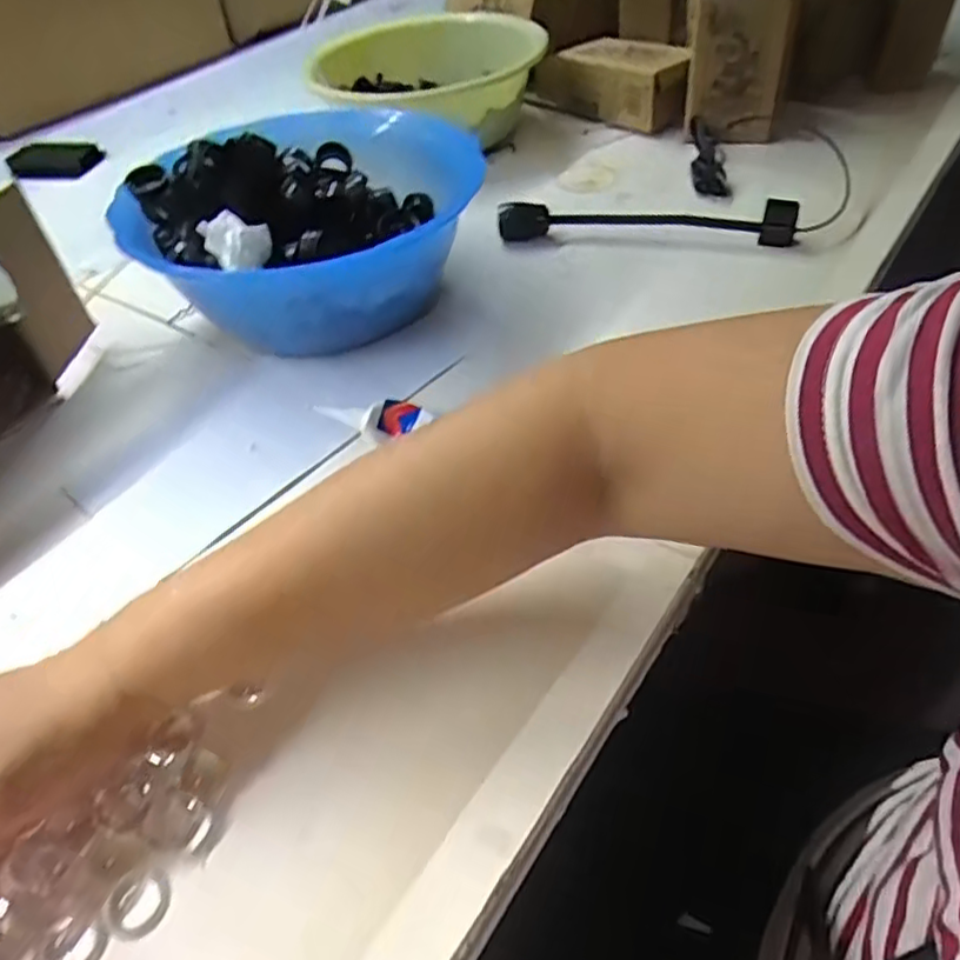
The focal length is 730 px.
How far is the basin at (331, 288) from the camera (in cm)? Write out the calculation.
Endpoints: (105, 219), (485, 176)
True span ≈ 27.6 cm
Span in pixels = √((485 − 105)² + (219 − 176)²) = 382 px
Depth = focal length × true span ÷ span in pixels = 730 × 27.6 ÷ 382 = 52.7 cm
